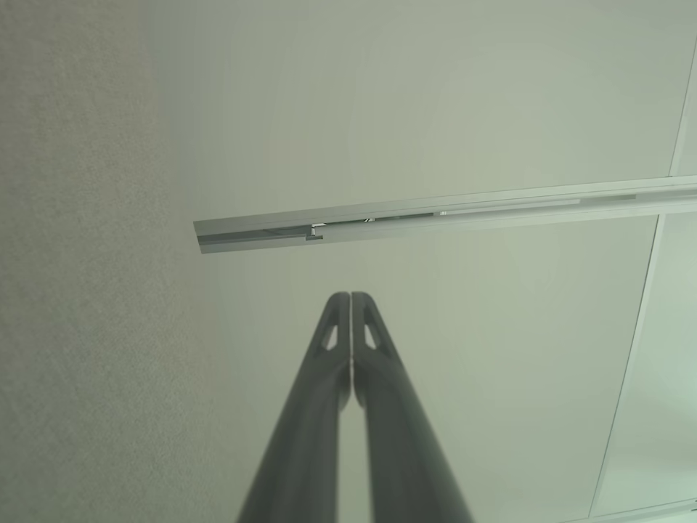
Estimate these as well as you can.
further back: point (636, 378) or point (45, 304) ... point (636, 378)
point (293, 163) distance from viewpoint (inches) ... 21.1
point (600, 248) z-depth (inches) ... 21.7
